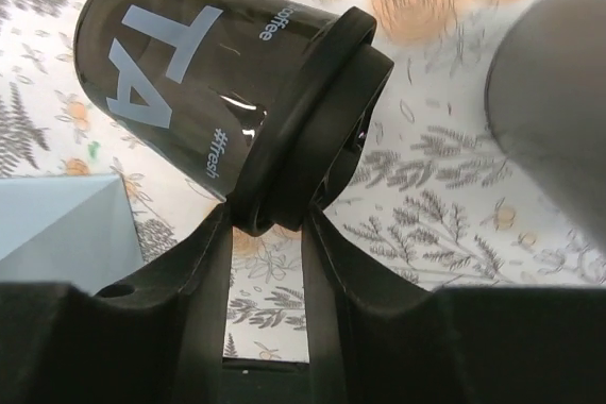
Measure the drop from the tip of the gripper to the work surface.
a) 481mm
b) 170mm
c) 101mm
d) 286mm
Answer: c)
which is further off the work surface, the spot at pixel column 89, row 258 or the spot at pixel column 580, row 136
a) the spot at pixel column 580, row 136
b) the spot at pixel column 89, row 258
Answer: a)
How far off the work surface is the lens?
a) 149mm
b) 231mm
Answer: b)
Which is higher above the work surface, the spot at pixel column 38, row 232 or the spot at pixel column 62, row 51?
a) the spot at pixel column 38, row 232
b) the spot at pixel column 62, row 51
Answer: a)
